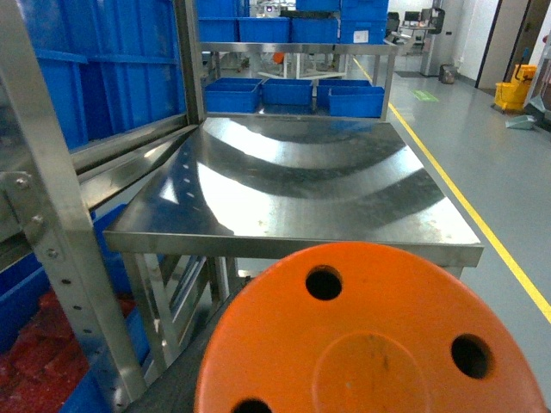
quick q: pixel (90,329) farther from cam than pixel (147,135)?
no

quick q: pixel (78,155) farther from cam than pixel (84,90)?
no

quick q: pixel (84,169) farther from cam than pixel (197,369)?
yes

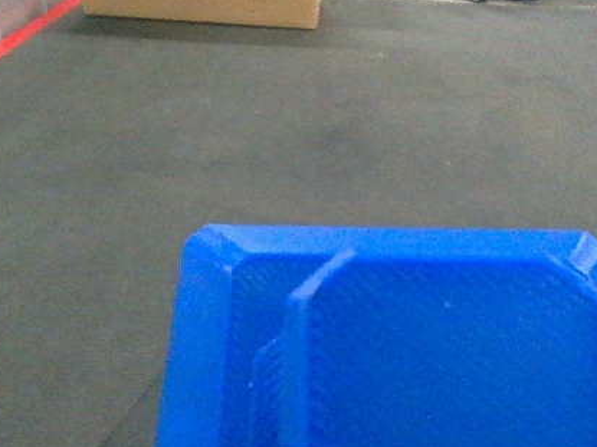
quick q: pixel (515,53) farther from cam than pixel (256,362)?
yes

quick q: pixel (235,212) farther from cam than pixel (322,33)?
no

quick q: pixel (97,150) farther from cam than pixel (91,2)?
no

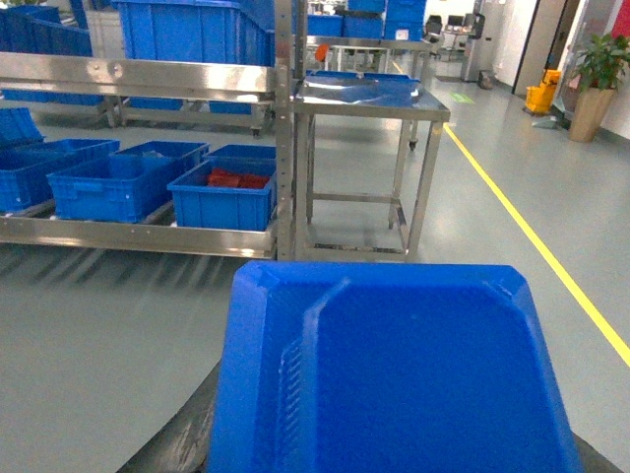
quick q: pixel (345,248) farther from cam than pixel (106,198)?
yes

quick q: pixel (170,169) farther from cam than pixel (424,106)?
yes

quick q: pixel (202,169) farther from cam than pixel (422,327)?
yes

